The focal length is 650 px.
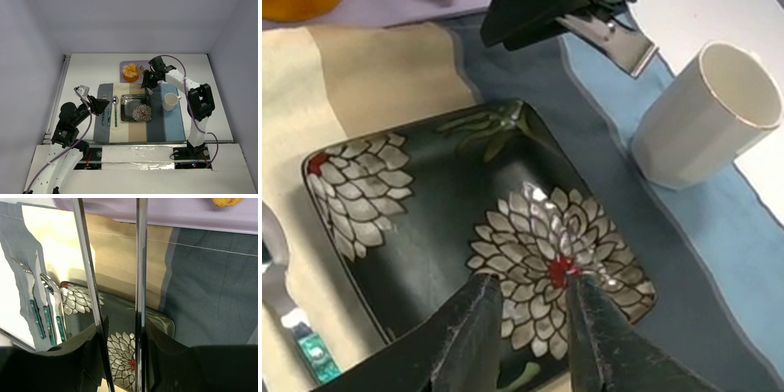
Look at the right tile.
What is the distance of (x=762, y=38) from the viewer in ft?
2.46

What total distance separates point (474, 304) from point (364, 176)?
12.33 inches

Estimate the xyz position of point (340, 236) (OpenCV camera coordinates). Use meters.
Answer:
(-0.106, 0.024, 0.383)

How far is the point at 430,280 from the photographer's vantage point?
1.330ft

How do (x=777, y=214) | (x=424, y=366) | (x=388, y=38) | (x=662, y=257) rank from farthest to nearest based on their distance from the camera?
(x=777, y=214) → (x=662, y=257) → (x=388, y=38) → (x=424, y=366)

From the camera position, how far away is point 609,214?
505 mm

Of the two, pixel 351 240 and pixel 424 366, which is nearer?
pixel 424 366

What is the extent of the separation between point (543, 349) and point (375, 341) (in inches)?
4.17

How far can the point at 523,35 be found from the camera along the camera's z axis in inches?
17.34

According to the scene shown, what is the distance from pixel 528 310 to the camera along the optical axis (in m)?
0.42

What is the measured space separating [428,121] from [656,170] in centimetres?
19.6

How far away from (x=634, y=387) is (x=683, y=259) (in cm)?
45.1

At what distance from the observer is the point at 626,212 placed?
1.687 feet

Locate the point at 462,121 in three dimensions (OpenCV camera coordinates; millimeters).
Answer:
(-43, -53, 468)

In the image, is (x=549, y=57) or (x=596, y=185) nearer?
(x=596, y=185)

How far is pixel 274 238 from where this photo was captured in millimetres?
370

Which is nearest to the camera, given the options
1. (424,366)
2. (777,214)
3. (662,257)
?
(424,366)

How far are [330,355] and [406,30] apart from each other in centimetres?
24.8

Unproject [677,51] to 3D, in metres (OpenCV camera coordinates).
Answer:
(0.159, -0.147, 0.661)

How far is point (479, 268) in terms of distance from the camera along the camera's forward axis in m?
0.43

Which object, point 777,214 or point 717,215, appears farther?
point 777,214

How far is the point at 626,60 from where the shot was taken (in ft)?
1.31

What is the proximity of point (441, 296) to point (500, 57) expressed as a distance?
0.22 m
